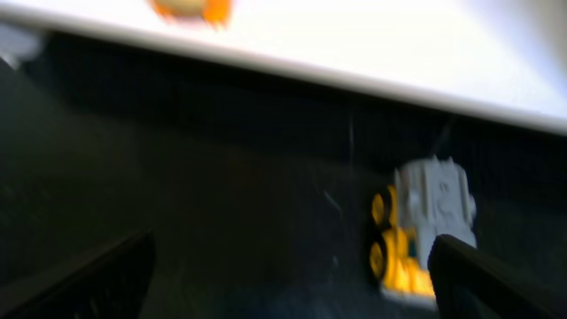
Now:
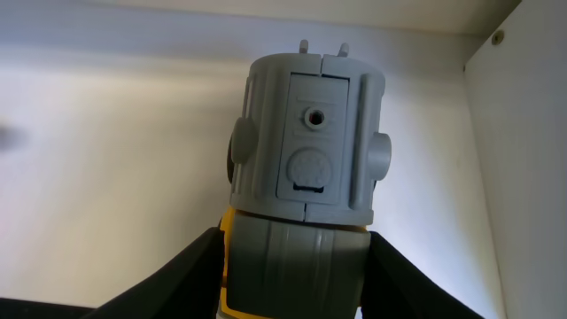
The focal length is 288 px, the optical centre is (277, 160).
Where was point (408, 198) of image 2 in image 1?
[523, 40]
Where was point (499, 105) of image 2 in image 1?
out of view
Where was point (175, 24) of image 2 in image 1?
out of view
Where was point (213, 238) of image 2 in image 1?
on the gripper
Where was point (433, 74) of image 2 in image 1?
out of view
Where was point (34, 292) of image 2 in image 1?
[287, 57]
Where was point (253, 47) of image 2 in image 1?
out of view
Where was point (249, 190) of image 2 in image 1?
moved
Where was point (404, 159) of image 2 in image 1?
[518, 21]
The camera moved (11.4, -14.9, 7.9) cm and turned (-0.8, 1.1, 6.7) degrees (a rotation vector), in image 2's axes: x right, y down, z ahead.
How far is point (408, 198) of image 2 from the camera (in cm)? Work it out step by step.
Match in image 1: (523, 40)
Lens distortion: small
Without the rotation = (523, 40) rotated by (0.8, -1.1, -6.7) degrees = (500, 10)
Parallax in y = 10 − 198 = -188 px
Pixels from centre = 10 − 160 = -150 px
Depth = (focal length × move down − pixels from centre × move ahead) ÷ parallax = (288 × (-14.9) − (-150) × 7.9) ÷ (-188) = (-4291.2 − (-1185)) ÷ (-188) = -3106.2 ÷ (-188) = 16.5 cm
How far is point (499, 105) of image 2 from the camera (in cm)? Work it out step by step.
Match in image 1: out of view, so can't triangulate
Depth ≈ 16.2 cm
